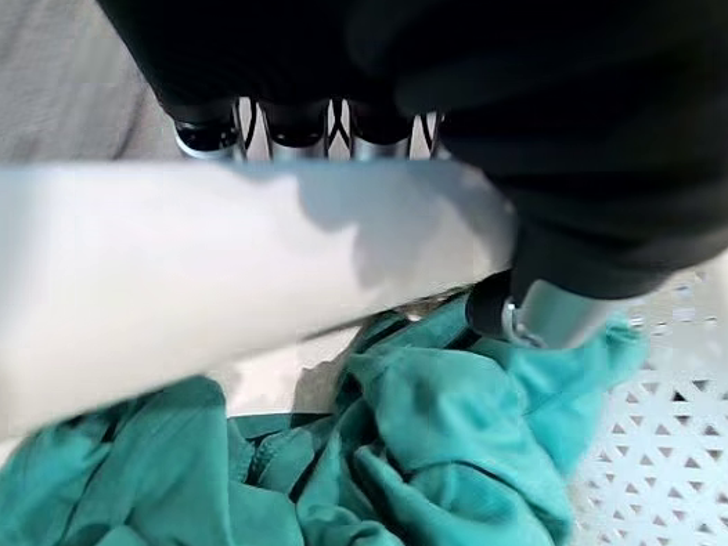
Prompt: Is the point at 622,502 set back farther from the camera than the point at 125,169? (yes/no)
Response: Yes.

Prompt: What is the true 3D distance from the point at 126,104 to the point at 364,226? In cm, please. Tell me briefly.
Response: Approximately 72.1 centimetres.

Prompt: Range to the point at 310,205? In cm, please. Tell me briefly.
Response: 7.4 centimetres or so.

